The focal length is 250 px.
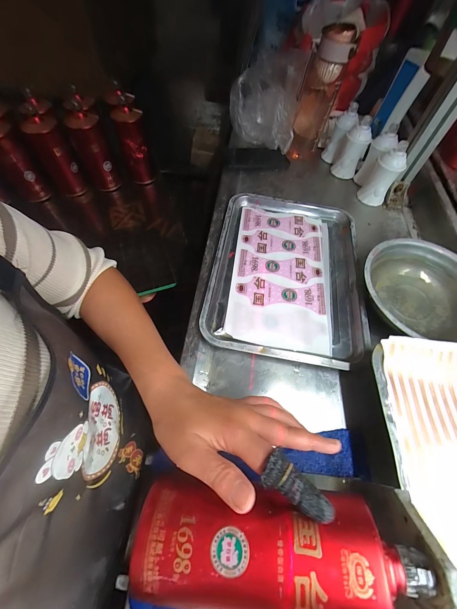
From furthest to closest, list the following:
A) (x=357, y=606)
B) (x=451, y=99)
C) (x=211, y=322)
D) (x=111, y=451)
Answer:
(x=451, y=99)
(x=211, y=322)
(x=111, y=451)
(x=357, y=606)

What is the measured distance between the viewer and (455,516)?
26.4cm

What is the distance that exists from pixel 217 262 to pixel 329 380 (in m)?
0.256

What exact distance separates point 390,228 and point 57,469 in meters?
0.666

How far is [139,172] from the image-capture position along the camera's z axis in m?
0.757

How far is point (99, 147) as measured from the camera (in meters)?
0.753

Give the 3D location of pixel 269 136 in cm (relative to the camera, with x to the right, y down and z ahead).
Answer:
(10.0, -41.3, 60.7)

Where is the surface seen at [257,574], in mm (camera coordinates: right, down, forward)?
(19, 178, 163)

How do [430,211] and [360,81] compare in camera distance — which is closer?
[430,211]

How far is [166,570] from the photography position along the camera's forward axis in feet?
0.564

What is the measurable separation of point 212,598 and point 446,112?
73.4 cm

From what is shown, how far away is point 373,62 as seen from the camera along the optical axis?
28.93 inches

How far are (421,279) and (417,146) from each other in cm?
27.5

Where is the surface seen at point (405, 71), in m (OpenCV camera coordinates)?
(0.424, -0.559, 0.593)

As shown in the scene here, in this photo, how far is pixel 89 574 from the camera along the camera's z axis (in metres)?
0.180

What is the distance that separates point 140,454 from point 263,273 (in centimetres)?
32.2

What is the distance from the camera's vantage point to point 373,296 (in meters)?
0.375

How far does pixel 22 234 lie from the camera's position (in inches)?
8.98

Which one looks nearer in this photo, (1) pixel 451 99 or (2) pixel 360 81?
(1) pixel 451 99

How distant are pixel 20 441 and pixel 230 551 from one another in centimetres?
15.6

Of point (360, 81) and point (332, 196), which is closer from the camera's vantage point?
point (332, 196)

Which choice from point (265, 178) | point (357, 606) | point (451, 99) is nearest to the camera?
point (357, 606)

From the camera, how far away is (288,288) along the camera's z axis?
43.2 centimetres
